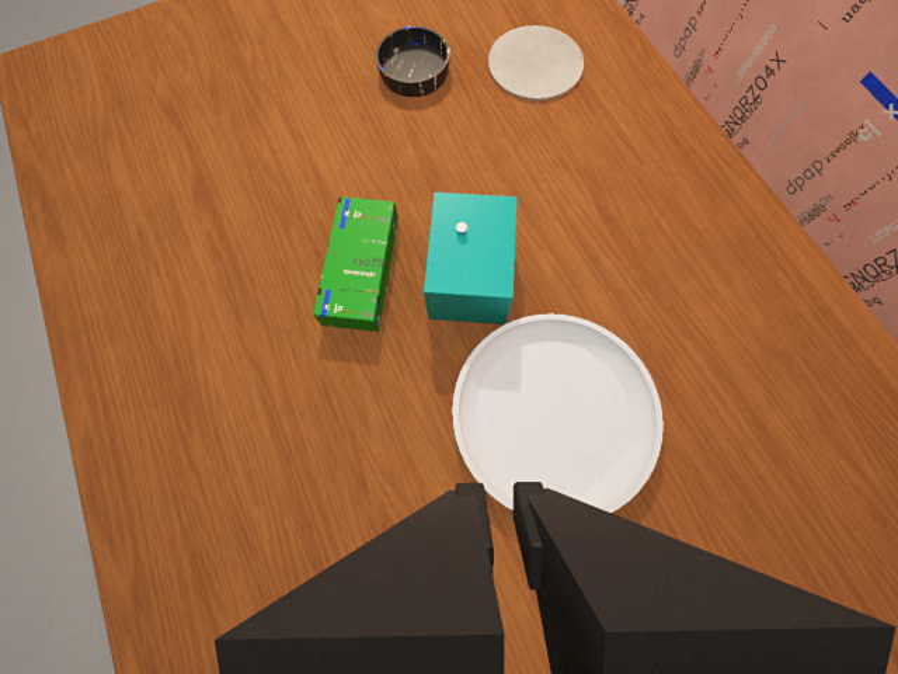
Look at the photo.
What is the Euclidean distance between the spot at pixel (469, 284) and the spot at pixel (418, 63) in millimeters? About 267 millimetres
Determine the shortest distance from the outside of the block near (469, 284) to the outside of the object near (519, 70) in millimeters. About 145 millimetres
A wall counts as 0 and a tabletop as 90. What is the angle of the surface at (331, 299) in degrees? About 90 degrees
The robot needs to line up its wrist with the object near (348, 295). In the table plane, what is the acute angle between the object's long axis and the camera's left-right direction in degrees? About 83 degrees
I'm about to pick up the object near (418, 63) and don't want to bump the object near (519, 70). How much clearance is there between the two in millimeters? About 38 millimetres
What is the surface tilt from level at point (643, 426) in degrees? About 39 degrees
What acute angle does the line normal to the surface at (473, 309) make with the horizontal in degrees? About 0 degrees
